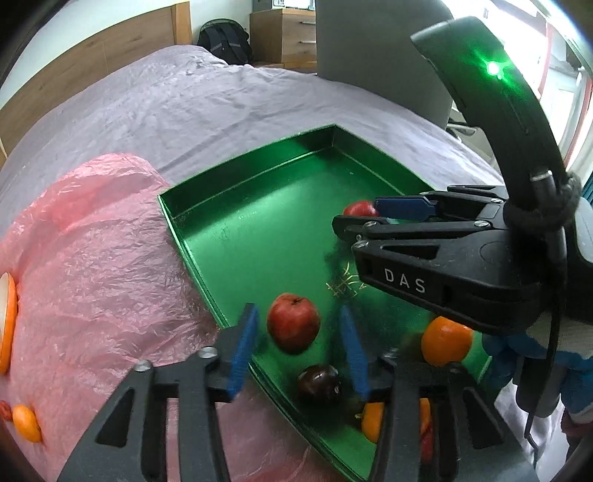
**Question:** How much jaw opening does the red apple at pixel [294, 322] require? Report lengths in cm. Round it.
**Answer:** roughly 3 centimetres

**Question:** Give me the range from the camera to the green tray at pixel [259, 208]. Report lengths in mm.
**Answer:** 203 millimetres or so.

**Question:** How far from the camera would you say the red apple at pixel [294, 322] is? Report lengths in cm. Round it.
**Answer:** The camera is 12 centimetres from the red apple at pixel [294, 322].

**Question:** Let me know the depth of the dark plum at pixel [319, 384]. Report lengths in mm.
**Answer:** Approximately 107 millimetres.

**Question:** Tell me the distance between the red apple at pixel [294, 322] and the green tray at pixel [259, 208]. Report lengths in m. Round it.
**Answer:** Estimated: 0.12 metres.

